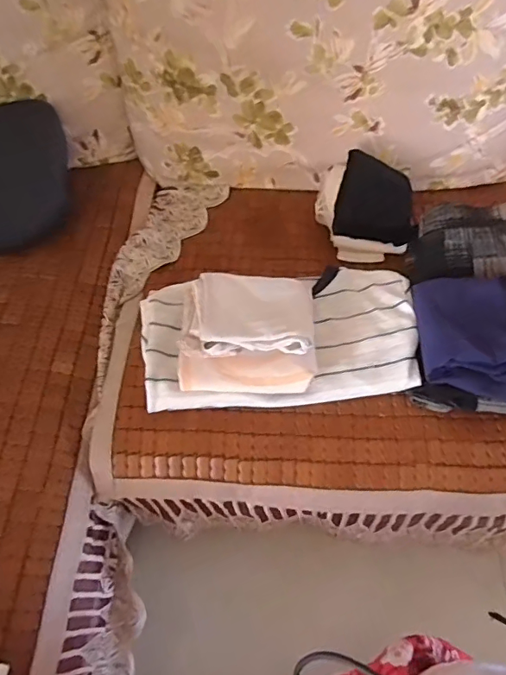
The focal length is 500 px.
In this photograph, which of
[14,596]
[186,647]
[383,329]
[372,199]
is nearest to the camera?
[14,596]

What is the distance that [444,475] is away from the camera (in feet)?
1.935

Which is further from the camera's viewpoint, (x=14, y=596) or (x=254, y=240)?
(x=254, y=240)

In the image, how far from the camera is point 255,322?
61.1cm

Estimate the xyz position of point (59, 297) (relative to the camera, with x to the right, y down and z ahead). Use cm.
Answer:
(-28.7, -6.0, 74.8)

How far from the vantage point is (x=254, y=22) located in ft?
2.331

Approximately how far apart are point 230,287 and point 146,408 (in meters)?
0.184

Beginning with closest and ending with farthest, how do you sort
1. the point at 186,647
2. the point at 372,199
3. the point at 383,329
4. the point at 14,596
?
the point at 14,596
the point at 383,329
the point at 372,199
the point at 186,647

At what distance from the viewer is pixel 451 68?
73.3cm

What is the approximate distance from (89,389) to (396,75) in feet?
2.110

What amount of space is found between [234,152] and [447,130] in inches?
13.76

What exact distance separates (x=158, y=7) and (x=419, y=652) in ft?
2.797

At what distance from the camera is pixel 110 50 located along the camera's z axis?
0.832 m

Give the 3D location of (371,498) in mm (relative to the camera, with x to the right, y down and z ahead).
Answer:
(144, 195, 609)

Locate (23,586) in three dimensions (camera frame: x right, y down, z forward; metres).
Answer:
(-0.248, 0.269, 0.557)

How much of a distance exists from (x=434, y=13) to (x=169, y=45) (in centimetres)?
38.7

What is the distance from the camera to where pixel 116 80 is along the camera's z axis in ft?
2.819

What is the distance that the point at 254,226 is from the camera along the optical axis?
2.676 feet

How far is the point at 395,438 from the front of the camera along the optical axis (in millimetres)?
605

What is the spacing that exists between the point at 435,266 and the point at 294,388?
27.4 centimetres

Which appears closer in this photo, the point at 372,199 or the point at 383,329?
the point at 383,329

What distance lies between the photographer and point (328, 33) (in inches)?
28.13

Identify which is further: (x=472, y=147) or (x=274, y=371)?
(x=472, y=147)
